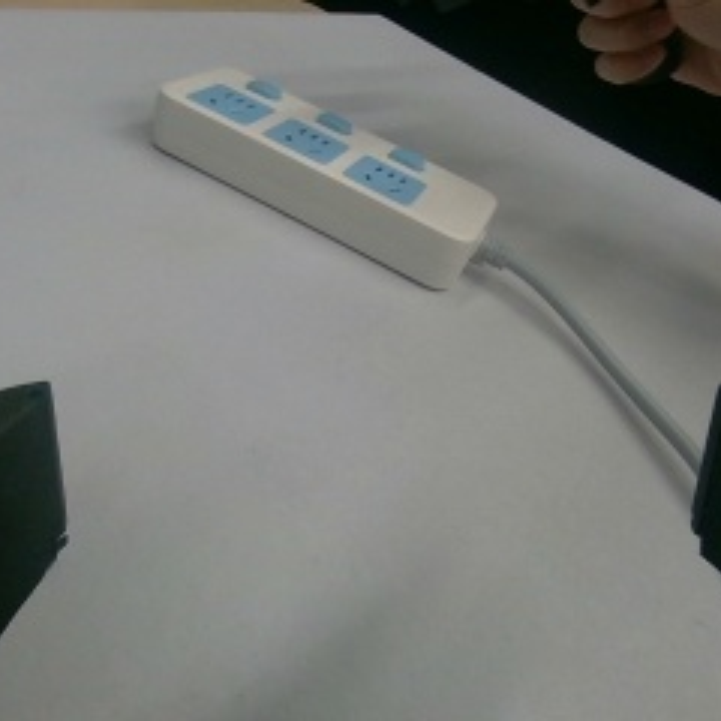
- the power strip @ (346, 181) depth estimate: 29 centimetres.
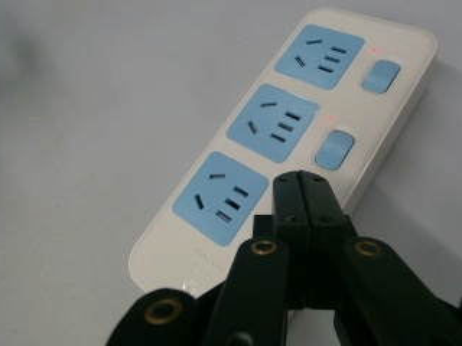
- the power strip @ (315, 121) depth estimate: 14 centimetres.
